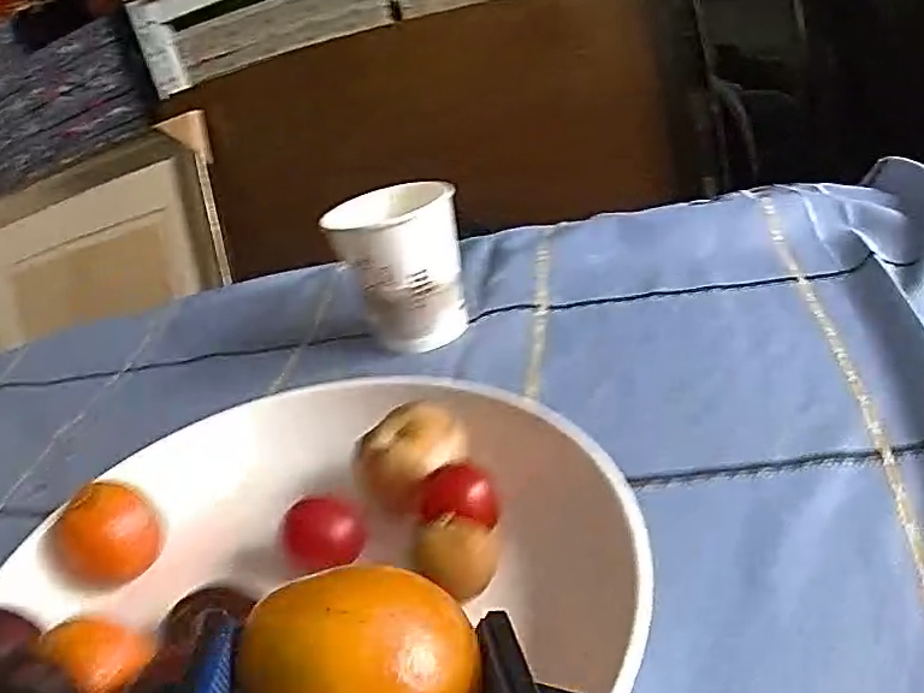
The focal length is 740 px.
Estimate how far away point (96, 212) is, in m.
1.29
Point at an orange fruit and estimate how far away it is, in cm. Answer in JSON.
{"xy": [357, 664], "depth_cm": 10.2}
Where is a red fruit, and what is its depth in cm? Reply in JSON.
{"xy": [325, 534], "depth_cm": 26.6}
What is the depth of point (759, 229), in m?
0.41
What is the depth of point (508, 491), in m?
0.28
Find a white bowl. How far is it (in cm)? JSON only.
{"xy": [572, 588], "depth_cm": 22.5}
